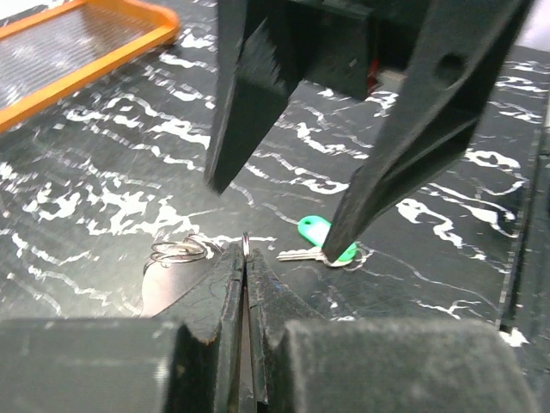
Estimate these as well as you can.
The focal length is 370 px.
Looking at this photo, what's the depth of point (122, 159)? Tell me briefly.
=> Close to 33.2 cm.
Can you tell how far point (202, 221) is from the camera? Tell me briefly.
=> Roughly 29.0 cm.
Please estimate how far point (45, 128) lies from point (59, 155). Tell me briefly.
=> About 4.9 cm, straight-line.
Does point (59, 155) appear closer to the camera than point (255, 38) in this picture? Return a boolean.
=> False
